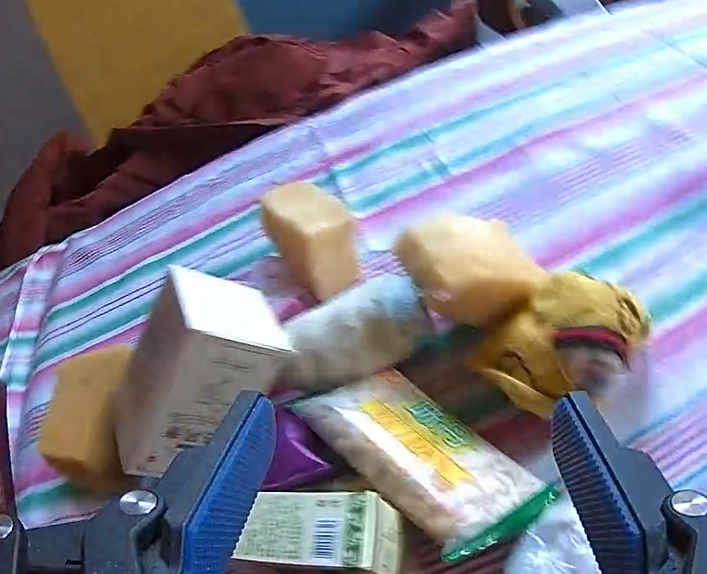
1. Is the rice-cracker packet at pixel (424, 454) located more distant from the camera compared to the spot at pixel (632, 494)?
yep
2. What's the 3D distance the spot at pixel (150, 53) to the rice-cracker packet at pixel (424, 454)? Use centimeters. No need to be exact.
93 centimeters
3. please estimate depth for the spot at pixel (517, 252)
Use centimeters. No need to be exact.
26 centimeters
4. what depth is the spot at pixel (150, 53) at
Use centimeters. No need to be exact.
87 centimeters
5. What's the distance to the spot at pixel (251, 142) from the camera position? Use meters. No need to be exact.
0.50 meters
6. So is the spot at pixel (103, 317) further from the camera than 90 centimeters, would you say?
nope
